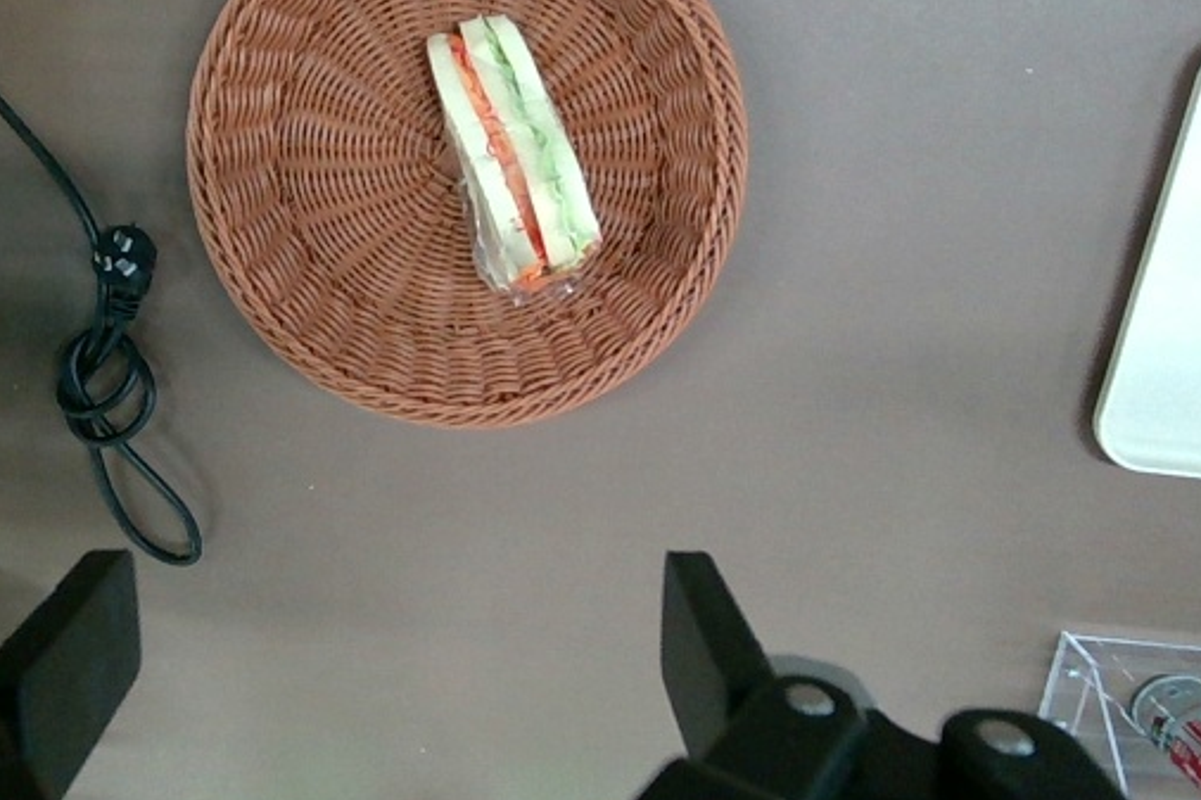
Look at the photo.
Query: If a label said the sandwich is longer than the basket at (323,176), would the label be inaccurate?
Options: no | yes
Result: yes
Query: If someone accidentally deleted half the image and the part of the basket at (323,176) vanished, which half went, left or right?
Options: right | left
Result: left
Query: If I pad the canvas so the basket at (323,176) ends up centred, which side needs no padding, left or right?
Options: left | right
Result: right
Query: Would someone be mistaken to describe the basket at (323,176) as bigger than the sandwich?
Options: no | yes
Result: no
